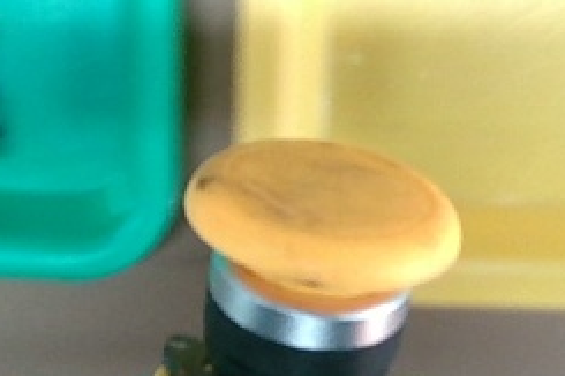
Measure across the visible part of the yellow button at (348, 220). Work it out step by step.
Real span ≈ 3.8 cm
Edge pixels: (190, 220), (457, 220)
Apparent span = 457 − 190 = 267 px
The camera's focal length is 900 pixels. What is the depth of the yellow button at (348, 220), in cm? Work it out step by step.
Distance from the camera = focal length × real span ÷ apparent span = 900 × 3.8 ÷ 267 = 12.8 cm
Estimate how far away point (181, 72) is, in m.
0.277
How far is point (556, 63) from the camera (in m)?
0.280
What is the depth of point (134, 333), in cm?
29.2
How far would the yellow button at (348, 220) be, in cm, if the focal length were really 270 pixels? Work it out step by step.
Distance from the camera = focal length × real span ÷ apparent span = 270 × 3.8 ÷ 267 = 3.8 cm
